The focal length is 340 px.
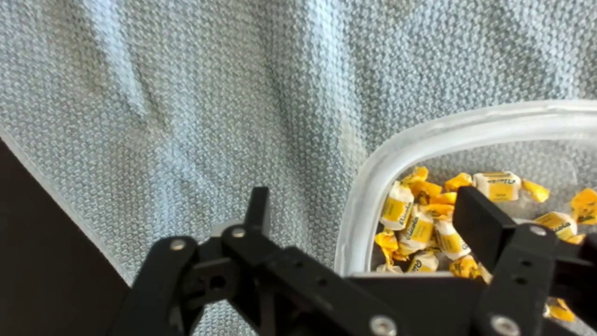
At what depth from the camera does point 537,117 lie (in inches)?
5.38

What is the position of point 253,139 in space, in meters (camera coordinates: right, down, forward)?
(-0.028, -0.018, 0.201)

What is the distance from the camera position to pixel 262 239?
4.43 inches

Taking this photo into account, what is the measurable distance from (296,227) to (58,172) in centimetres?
15.1

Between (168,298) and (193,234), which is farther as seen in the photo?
(193,234)

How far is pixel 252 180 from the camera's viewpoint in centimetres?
20.7

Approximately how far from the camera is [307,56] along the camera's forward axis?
0.178m

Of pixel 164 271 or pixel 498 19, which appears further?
pixel 498 19

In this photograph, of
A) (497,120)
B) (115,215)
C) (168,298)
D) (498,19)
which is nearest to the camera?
(168,298)

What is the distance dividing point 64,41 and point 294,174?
14.8 cm

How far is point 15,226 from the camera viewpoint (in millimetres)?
225

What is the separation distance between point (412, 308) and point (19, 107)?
23.5cm

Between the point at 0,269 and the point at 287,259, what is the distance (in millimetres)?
252

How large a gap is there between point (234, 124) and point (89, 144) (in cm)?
8.9

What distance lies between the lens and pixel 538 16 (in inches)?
6.97

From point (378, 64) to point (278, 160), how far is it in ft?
0.256

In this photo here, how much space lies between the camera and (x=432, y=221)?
19.5 centimetres

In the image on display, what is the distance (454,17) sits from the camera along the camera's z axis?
0.179 m

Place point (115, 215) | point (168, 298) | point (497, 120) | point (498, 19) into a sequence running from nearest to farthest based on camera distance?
point (168, 298) < point (497, 120) < point (498, 19) < point (115, 215)

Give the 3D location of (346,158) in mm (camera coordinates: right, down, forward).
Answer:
(26, -6, 195)

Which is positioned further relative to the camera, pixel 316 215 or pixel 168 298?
pixel 316 215

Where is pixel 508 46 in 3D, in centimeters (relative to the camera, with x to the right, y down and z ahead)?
(11.0, -6.5, 18.1)

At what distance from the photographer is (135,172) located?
0.679 ft
